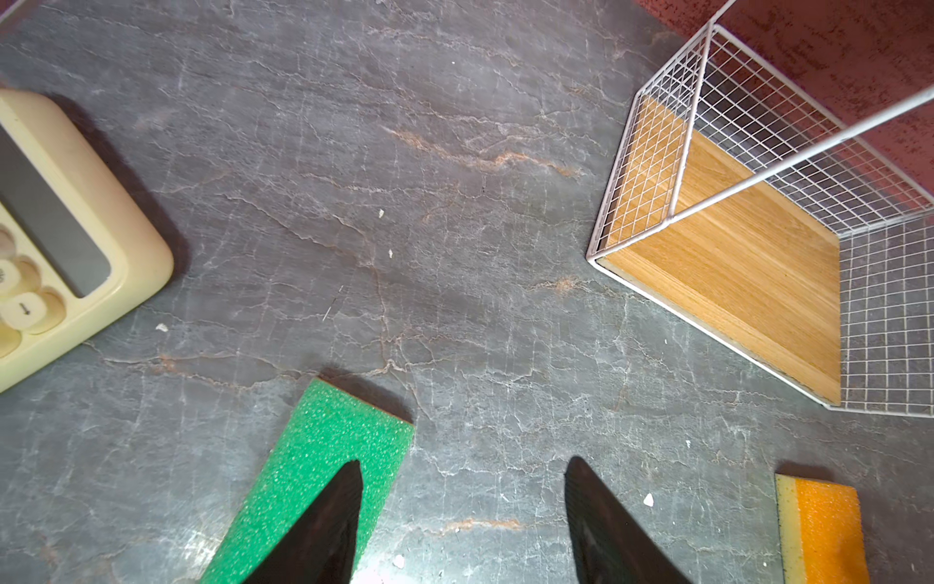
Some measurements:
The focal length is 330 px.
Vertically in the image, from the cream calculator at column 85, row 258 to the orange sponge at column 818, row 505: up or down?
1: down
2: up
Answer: 1
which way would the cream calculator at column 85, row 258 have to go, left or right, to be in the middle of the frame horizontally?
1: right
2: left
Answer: 1
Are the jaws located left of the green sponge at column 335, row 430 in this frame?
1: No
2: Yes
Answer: 1
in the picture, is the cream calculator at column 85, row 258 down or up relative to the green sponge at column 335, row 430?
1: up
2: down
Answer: 1
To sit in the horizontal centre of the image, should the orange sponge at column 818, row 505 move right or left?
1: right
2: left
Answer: 2
